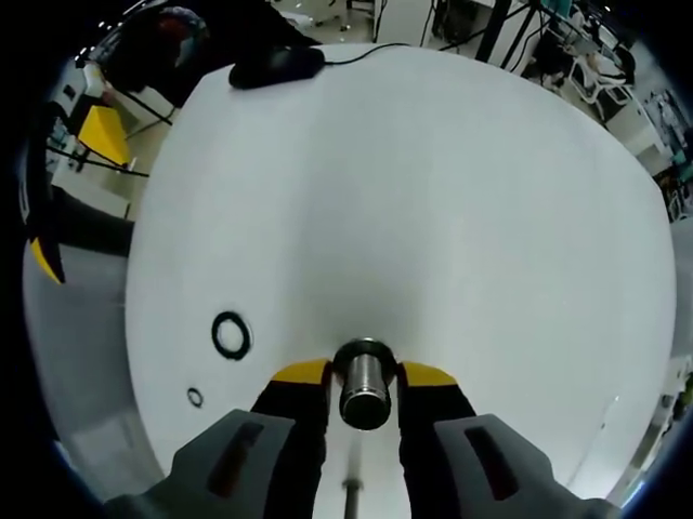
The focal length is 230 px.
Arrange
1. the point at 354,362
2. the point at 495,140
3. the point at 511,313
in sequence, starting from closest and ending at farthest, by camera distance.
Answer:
the point at 354,362, the point at 511,313, the point at 495,140

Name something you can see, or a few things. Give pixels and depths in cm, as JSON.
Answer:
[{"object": "large bolt", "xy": [364, 397], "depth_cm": 7.2}]

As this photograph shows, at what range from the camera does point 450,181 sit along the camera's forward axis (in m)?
0.149

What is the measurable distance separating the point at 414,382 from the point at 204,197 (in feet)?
0.652

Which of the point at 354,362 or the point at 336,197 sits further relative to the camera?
the point at 336,197

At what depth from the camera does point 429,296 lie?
0.138 m

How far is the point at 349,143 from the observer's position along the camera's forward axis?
15.8cm

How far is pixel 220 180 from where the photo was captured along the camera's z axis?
16.0 cm

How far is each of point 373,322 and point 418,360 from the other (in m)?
0.039

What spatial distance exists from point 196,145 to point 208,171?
0.050 m

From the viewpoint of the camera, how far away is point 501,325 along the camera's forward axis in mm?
132

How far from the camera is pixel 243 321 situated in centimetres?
14.1

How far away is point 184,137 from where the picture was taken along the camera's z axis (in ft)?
0.571

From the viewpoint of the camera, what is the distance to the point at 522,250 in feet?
0.457

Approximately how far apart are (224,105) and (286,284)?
0.702ft

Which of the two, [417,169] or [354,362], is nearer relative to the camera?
[354,362]

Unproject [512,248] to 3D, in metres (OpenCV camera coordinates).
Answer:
(0.116, -0.012, 0.140)

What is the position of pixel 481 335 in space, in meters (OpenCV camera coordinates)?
(0.085, 0.048, 0.132)
